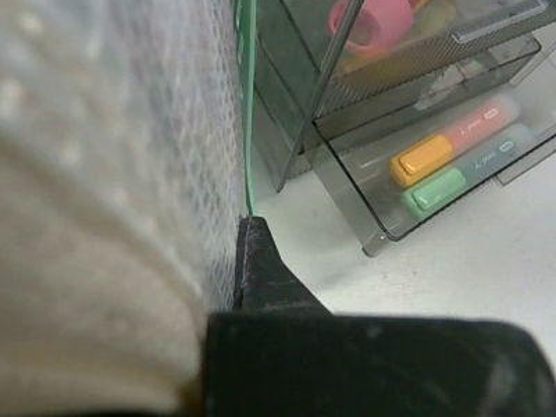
Question: Guess how far the orange highlighter seen at (434,157) is from the lens.
(A) 219 mm
(B) 659 mm
(C) 380 mm
Answer: (C) 380 mm

Question: Need depth of pixel (298,53) from the camera.
(A) 616 mm
(B) 303 mm
Answer: (B) 303 mm

Question: Tell me by how much pixel (483,72) is farther from the camera than pixel (241,256).
(A) 326 mm
(B) 187 mm
Answer: (A) 326 mm

Question: If I'm looking through this camera, how far away is the pink tape roll seen at (371,15)?
(A) 511 mm
(B) 819 mm
(C) 319 mm
(D) 199 mm
Answer: (C) 319 mm

Question: What's the distance to pixel (374,13) from the camera position?
(A) 694 mm
(B) 319 mm
(C) 1508 mm
(D) 147 mm
Answer: (B) 319 mm

